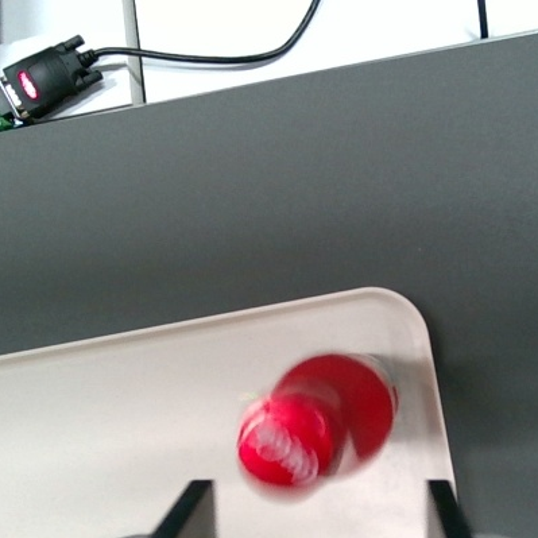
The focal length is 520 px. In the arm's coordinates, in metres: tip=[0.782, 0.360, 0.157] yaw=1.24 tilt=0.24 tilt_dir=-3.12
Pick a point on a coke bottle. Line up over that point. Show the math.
Coke bottle: at (317, 426)
Spot straight below the gripper: (356, 438)
Offset right in the picture ≈ 0.005 m (measured parallel to the ground, though from here the point appears left of the landing spot)
Offset up in the picture ≈ 0.024 m
Picture right, in the arm's axes = (cos(yaw), sin(yaw)) = (cos(1.24), sin(1.24)) = (0.325, 0.946)
Picture up, in the arm's axes = (-sin(yaw), cos(yaw)) = (-0.946, 0.325)
Move = offset right * picture right + offset up * picture up = 0.005 * (0.325, 0.946) + 0.024 * (-0.946, 0.325) = (-0.021, 0.013) m
New position = tip + move = (0.782, 0.360) + (-0.021, 0.013) = (0.761, 0.373) m
Length of the move = sqrt((-0.021)^2 + 0.013^2) = 0.025 m
Lined up already (within 0.02 m)? 0.025 >= 0.02, so no
